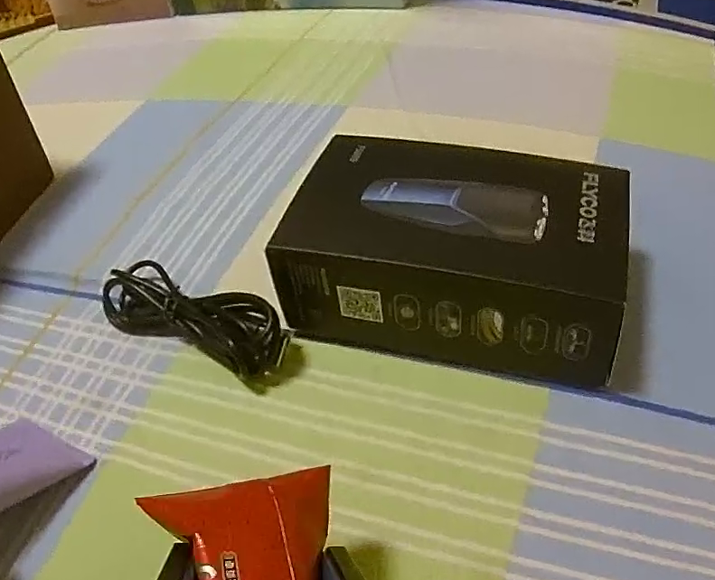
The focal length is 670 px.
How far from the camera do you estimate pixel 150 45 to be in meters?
0.51

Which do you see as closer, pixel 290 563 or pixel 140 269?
pixel 290 563

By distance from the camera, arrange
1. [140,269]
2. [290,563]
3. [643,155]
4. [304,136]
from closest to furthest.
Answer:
[290,563] < [140,269] < [643,155] < [304,136]

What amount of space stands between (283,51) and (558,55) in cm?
19.0

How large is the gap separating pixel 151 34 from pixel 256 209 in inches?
11.60

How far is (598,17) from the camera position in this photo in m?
0.47

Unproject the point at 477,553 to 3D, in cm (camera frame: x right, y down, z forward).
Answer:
(3.9, 8.0, 19.6)

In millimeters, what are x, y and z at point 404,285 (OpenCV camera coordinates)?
(16, -2, 233)

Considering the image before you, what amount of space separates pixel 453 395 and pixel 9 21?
61.1 cm

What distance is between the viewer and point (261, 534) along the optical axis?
128 millimetres

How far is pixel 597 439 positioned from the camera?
22.2 cm

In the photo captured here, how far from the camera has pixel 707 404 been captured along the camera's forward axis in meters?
0.23

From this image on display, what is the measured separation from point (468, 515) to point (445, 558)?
0.67 inches

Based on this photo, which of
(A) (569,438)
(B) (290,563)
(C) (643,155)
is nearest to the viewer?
(B) (290,563)

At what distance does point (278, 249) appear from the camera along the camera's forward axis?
24.1 cm

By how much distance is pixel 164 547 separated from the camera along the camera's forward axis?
0.21m

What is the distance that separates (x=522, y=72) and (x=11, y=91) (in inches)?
11.98

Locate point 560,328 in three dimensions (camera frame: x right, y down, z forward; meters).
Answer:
(0.069, 0.011, 0.222)

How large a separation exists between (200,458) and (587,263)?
0.15 meters

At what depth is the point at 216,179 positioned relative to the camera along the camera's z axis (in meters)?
0.36

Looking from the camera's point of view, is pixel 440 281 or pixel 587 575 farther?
pixel 440 281

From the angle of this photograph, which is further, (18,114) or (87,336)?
(18,114)

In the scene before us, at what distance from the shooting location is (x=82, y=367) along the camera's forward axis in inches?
10.61
